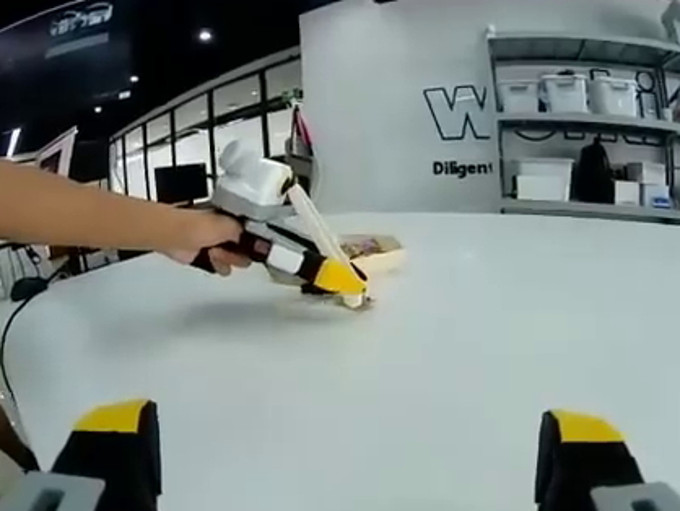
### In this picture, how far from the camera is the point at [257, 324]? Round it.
Approx. 0.3 meters

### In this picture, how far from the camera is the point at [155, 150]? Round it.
Approx. 4.6 meters

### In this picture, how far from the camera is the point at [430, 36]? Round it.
Approx. 2.3 meters

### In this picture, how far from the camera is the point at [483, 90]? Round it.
Approx. 2.3 meters

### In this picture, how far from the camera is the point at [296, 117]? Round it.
Approx. 2.7 meters

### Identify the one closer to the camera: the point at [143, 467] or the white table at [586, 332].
The point at [143, 467]

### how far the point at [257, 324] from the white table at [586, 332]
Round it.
Approx. 0.3 meters

